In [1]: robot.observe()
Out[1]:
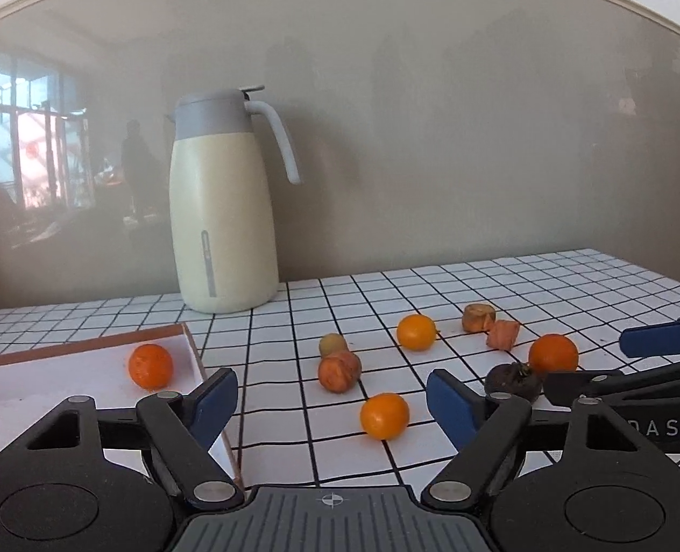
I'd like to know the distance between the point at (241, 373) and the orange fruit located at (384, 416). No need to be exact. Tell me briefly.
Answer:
It's about 15 cm.
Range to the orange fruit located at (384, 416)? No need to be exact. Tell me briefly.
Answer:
24 cm, roughly.
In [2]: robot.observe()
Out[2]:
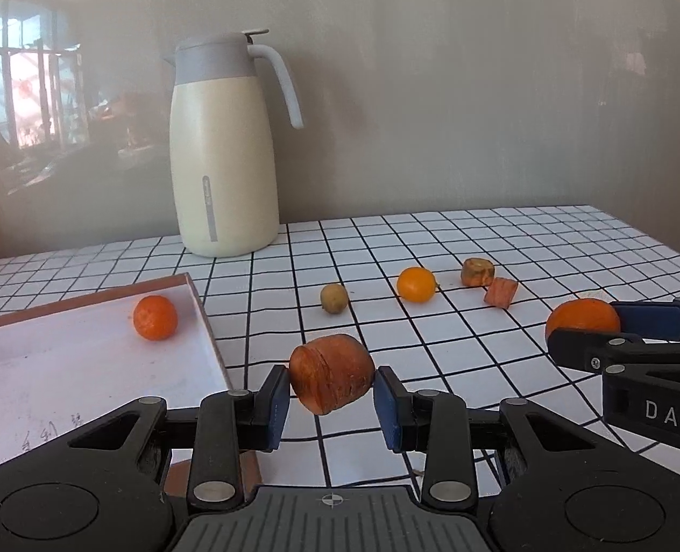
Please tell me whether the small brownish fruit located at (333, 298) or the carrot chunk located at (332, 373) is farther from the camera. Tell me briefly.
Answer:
That would be the small brownish fruit.
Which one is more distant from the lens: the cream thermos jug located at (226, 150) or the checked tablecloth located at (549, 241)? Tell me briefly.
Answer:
Probably the checked tablecloth.
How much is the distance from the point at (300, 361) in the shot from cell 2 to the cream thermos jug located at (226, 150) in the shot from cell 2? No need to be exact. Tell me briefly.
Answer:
Roughly 35 cm.
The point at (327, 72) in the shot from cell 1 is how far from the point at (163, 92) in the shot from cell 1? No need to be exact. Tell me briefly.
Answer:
About 25 cm.
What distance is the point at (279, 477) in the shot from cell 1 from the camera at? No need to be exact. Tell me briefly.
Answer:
I'd estimate 22 cm.
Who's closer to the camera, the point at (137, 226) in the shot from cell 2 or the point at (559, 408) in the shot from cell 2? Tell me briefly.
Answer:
the point at (559, 408) in the shot from cell 2
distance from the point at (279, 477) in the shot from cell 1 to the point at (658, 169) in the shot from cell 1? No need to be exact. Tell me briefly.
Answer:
It comes to 97 cm.
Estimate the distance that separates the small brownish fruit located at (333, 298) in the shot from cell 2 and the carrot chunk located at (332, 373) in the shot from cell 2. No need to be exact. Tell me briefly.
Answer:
Around 21 cm, point to point.
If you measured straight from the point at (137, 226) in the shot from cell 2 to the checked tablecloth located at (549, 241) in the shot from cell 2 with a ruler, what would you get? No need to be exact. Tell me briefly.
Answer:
I'd say 61 cm.
